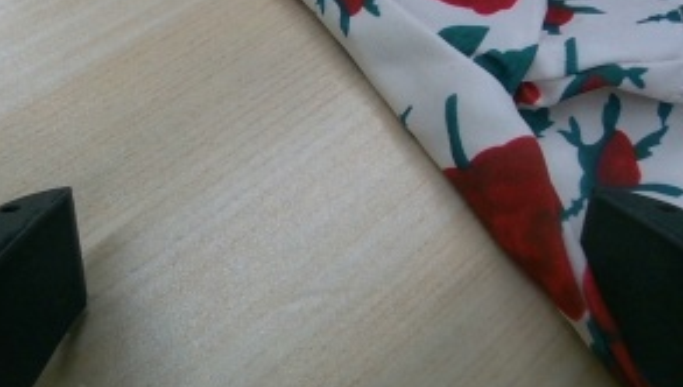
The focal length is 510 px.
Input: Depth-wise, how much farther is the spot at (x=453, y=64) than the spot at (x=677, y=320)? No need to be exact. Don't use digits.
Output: Thirty-one millimetres
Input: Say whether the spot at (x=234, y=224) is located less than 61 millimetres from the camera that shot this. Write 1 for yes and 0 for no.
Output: 0
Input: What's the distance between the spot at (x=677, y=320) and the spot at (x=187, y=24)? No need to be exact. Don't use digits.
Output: One hundred twelve millimetres
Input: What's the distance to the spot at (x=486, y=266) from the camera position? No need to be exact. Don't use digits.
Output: One hundred three millimetres
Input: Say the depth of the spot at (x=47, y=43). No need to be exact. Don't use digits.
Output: One hundred fifteen millimetres
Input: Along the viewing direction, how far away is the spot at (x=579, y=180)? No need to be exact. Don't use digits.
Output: One hundred thirteen millimetres
